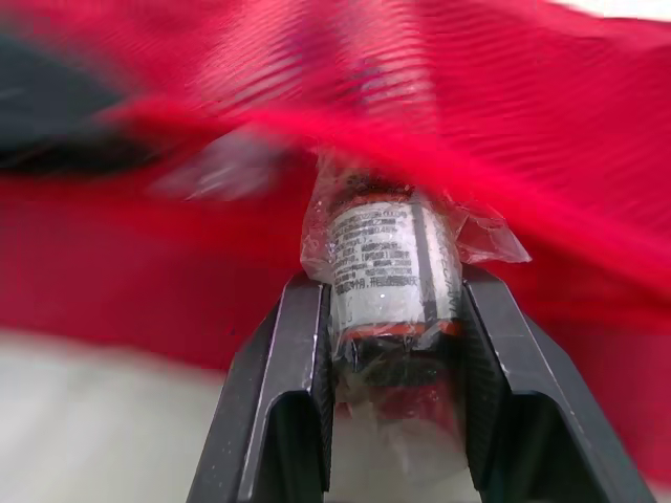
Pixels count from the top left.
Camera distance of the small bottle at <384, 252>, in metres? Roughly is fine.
0.07
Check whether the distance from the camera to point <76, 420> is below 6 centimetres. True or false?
False
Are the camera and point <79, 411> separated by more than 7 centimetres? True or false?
True
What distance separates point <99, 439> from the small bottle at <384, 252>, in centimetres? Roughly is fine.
8
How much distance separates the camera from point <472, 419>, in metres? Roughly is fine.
0.06
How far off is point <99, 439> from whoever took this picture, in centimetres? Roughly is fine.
9
